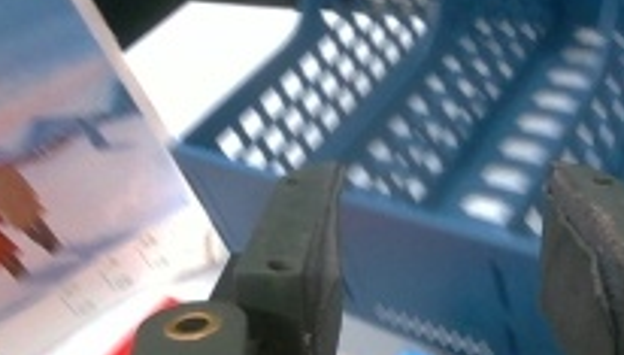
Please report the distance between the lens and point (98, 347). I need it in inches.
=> approx. 14.3in
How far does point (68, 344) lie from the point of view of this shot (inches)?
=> approx. 14.6in
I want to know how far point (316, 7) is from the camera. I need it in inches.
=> approx. 14.2in
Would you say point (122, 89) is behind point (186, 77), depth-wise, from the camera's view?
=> no
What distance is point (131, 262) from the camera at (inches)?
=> approx. 14.9in
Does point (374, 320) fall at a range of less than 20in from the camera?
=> yes
